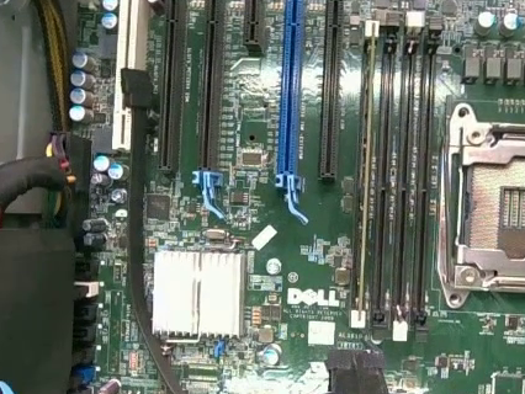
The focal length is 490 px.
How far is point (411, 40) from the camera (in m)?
0.24
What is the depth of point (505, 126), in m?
0.24
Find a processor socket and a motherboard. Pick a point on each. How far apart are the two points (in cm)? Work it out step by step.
Processor socket: at (515, 186), depth ≈ 24.2 cm
Motherboard: at (381, 175), depth ≈ 24.3 cm
Offset across the image ≈ 6.7 cm
Depth offset = 24.3 - 24.2 = 0.1 cm
Distance = sqrt(offset across the image^2 + depth offset^2) = sqrt(6.7^2 + 0.1^2) = 6.7 cm
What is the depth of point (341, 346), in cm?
24.8
